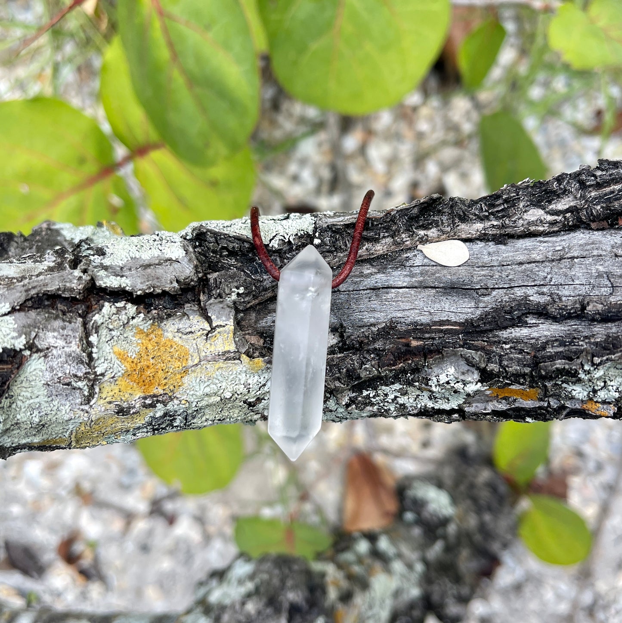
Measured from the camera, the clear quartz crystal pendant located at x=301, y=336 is 13.8 centimetres away.
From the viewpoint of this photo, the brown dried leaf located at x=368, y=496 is 30.4 centimetres away.
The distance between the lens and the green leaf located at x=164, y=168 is 23.0 centimetres.
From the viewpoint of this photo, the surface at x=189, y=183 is 22.8 centimetres away.
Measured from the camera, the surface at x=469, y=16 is 33.6 centimetres away.
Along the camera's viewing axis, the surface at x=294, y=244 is 14.7 centimetres out.
